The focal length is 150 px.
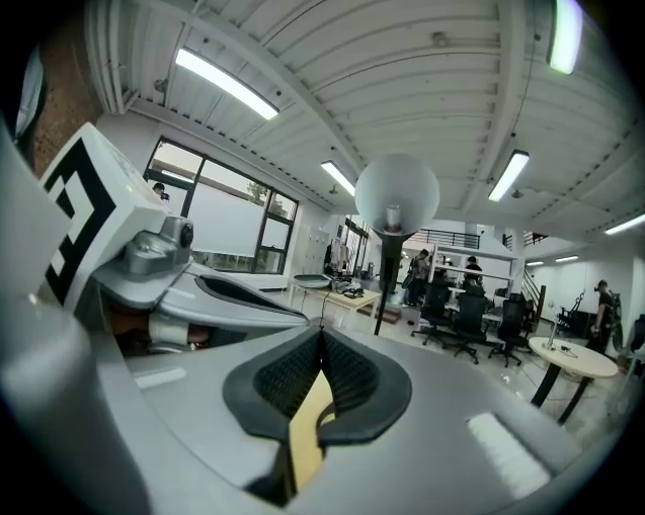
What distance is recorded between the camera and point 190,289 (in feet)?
0.256

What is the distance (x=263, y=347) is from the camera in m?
0.070

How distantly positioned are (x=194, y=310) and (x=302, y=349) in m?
0.063

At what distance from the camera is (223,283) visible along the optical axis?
11.8cm

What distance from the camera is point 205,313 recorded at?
0.222 feet

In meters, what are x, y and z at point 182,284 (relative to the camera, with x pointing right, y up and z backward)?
(-0.088, -0.018, -0.076)

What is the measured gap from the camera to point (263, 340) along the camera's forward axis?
77 mm

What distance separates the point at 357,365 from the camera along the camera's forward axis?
75mm

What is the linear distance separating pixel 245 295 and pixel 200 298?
5.2cm

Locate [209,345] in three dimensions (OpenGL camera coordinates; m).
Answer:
(-0.073, -0.058, -0.079)

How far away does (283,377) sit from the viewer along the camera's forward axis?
0.228 feet

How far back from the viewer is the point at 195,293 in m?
0.077

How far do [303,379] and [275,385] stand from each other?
0.087 ft

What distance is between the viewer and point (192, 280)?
0.088 metres

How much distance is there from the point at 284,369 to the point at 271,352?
0.041 feet

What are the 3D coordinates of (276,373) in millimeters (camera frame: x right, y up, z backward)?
(-22, -59, -65)

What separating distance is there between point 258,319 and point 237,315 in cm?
1.4
